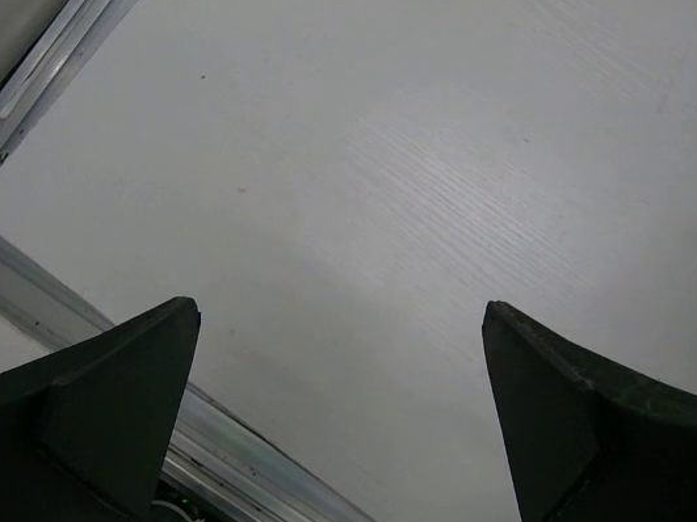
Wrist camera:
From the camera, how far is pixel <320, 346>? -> 37.8 cm
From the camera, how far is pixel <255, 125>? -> 38.6 cm
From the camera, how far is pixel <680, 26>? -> 39.2 cm
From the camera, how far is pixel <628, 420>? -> 7.0 cm
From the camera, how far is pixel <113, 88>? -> 38.7 cm
